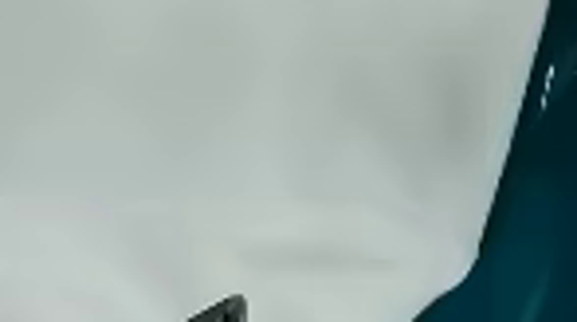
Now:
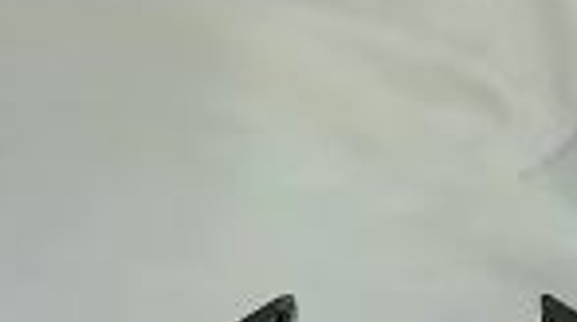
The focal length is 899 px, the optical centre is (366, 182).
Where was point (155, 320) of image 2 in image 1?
out of view
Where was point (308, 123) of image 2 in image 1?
out of view
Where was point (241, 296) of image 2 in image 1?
out of view
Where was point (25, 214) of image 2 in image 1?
out of view
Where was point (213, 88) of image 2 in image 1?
out of view
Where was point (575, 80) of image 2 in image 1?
out of view
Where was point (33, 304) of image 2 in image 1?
out of view
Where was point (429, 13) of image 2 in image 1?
out of view
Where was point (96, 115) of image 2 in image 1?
out of view
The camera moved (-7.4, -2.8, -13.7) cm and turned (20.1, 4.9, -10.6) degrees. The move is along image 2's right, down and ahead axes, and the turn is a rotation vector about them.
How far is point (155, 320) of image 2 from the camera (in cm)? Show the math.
Match in image 1: out of view, so can't triangulate
Estimated depth: about 36.1 cm
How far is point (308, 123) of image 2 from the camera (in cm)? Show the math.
Match in image 1: out of view, so can't triangulate
Estimated depth: about 32.7 cm
